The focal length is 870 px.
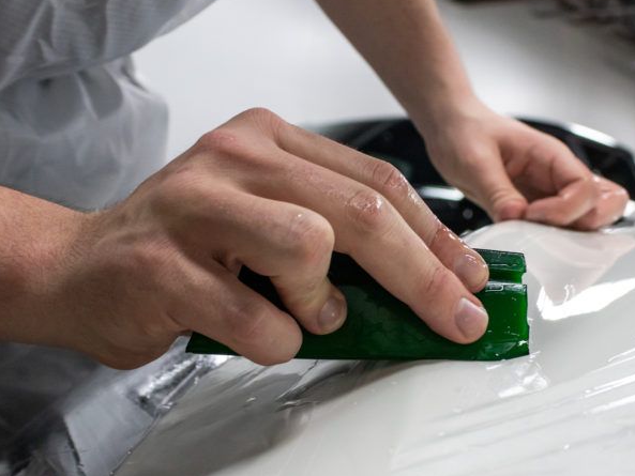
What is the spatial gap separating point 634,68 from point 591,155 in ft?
31.8

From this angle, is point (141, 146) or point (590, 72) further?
point (590, 72)

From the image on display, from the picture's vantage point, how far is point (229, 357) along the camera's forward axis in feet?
2.42

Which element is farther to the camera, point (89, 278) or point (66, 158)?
point (66, 158)

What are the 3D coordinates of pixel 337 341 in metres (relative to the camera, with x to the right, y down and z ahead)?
(0.01, 0.06, 0.51)

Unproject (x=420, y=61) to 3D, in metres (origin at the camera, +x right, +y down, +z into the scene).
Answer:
(0.13, -0.22, 1.07)

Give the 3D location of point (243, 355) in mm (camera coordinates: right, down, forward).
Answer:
(-40, 64, 481)

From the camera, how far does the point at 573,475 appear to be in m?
0.37

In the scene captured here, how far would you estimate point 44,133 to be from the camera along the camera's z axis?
3.16ft

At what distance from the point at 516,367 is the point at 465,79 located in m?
0.65

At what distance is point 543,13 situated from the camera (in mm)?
9121

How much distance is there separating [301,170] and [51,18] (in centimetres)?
42

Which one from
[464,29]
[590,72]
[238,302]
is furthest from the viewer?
[590,72]

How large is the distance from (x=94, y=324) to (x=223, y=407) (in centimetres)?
11

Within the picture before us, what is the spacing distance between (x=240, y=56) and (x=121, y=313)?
455 cm

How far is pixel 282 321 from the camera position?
18.6 inches

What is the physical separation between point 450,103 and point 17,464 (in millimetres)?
640

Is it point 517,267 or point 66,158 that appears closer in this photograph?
point 517,267

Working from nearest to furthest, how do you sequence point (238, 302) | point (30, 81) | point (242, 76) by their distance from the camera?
point (238, 302) → point (30, 81) → point (242, 76)

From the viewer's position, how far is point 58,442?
66 cm

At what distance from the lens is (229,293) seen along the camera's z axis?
1.51 feet

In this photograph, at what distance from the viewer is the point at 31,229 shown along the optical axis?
19.8 inches

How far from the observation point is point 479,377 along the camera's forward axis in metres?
0.50
